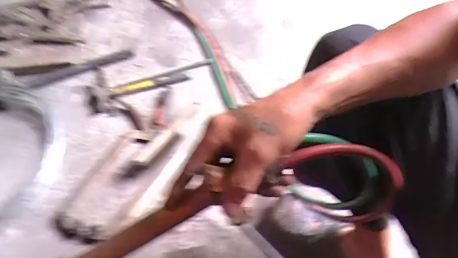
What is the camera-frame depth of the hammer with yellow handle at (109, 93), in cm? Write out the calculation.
Edge pixels: (96, 75), (189, 79)
True size across the line of sight ≈ 25.7 cm
Apparent size = √((189 - 96)² + (79 - 75)²) = 93 px
Focal length ≈ 380 px
Distance from the camera = focal length · true size / apparent size = 380 · 25.7 / 93 = 105.0 cm
